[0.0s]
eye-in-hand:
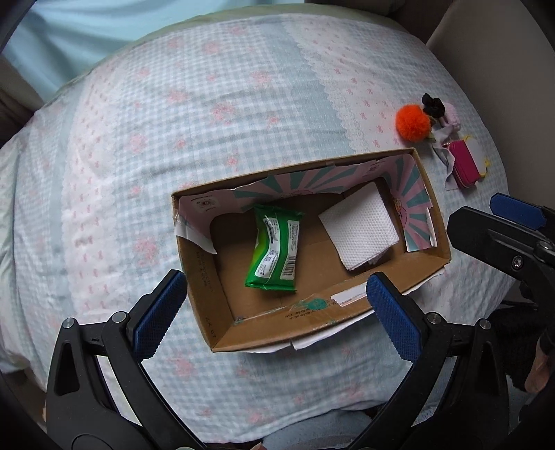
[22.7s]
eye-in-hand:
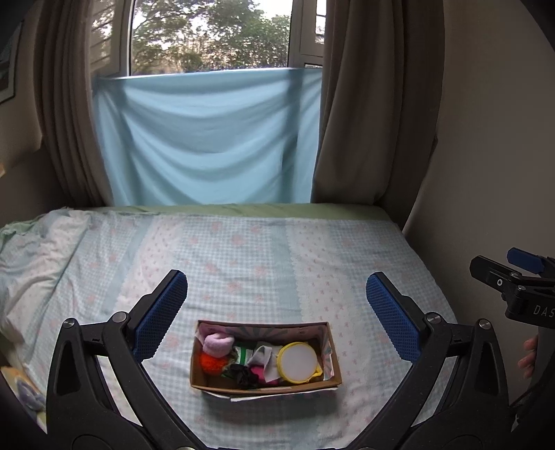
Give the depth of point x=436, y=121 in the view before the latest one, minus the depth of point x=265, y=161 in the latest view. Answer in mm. -738
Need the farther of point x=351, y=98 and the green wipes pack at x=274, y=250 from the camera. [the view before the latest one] point x=351, y=98
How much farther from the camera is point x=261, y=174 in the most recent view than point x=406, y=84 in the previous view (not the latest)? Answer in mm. 768
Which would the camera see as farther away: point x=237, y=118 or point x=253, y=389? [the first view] point x=237, y=118
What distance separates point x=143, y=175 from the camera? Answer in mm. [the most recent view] 1063
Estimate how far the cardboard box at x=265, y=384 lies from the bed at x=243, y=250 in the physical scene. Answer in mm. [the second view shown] 478
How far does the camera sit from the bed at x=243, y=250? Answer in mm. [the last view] 762
